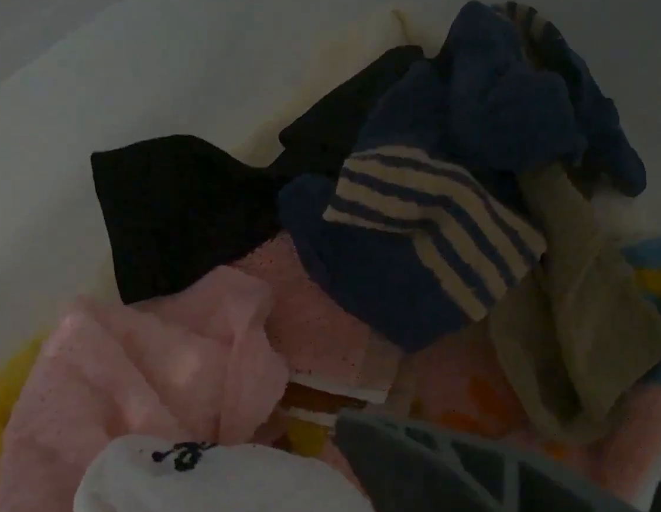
Quick one: depth of the surface at x=153, y=473 (mm)? Digits only.
165
What's the depth to the surface at x=251, y=111 (mm)? Digits only.
404
farther from camera: the surface at x=199, y=463 than the surface at x=229, y=274? Reply YES or NO.
NO
At what distance from the camera does the surface at x=450, y=270 appear (mm)? Digits only.
218
please estimate depth for the surface at x=389, y=42
Answer in mm. Digits only.
313
Determine whether the surface at x=236, y=310 is located at a distance greater than 350 millimetres from the camera. Reply YES or NO.
NO
